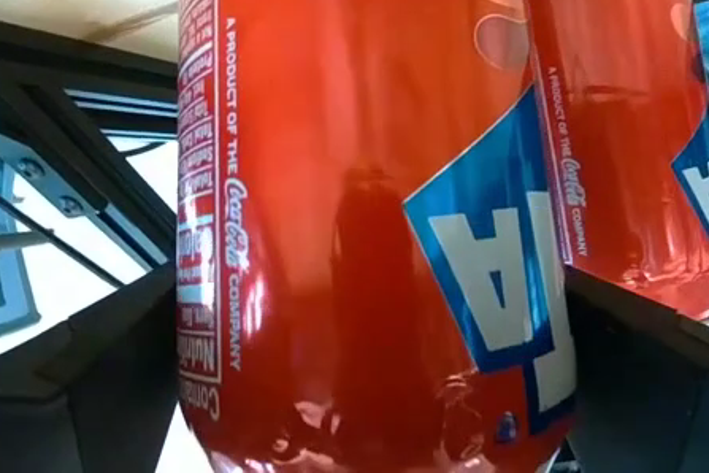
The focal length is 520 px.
What is the depth value of the can seen at x=354, y=140?
(1) 1.3 inches (2) 2.7 inches
(2) 2.7 inches
In the wrist camera image, what side-to-side and up-down translation aligns the tool tip with the can seen at x=354, y=140?
(1) 0.2 inches to the left / 1.5 inches down (2) 0.2 inches to the left / 1.5 inches up
(2) 0.2 inches to the left / 1.5 inches up
